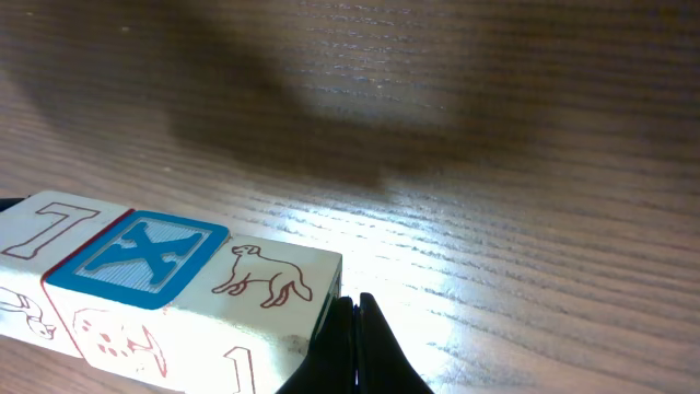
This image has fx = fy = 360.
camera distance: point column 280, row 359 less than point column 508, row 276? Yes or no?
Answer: yes
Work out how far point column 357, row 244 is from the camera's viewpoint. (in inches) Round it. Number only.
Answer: 6
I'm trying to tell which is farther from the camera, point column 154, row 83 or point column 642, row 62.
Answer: point column 154, row 83
